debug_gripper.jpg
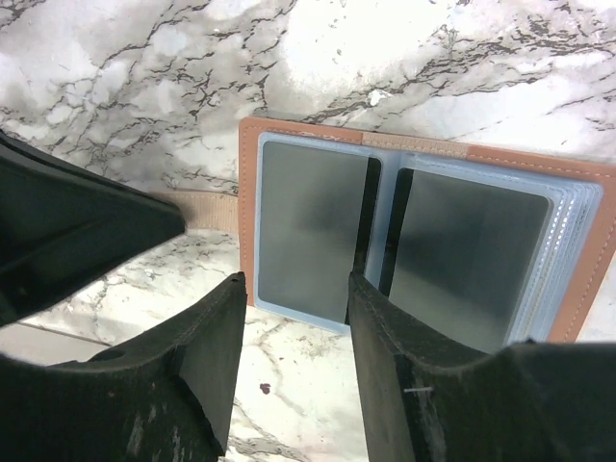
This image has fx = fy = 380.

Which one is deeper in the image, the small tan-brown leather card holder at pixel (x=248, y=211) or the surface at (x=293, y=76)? small tan-brown leather card holder at pixel (x=248, y=211)
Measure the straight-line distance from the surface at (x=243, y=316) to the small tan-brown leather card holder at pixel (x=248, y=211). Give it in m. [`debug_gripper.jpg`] 0.067
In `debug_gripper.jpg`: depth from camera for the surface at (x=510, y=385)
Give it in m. 0.035
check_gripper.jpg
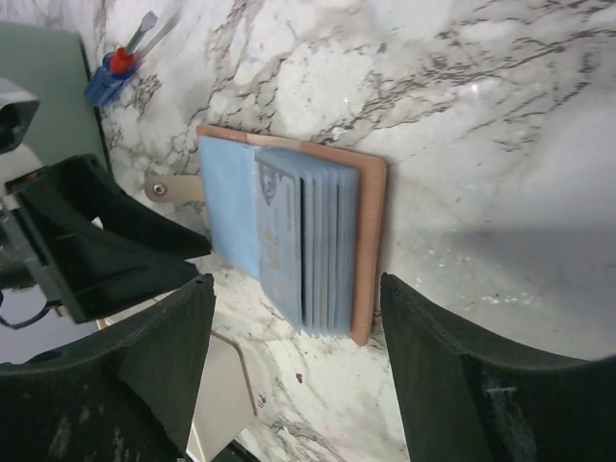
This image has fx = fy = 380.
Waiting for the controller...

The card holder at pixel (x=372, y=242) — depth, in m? 0.182
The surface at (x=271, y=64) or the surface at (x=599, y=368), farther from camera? surface at (x=271, y=64)
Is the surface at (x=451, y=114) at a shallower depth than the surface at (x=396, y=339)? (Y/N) N.
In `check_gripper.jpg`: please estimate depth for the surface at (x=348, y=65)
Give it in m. 0.172
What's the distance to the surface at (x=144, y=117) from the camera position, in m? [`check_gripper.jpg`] 0.343
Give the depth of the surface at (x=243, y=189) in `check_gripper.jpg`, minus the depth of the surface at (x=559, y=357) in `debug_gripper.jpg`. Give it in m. 0.209
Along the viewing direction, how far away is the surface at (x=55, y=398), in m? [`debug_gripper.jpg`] 0.045
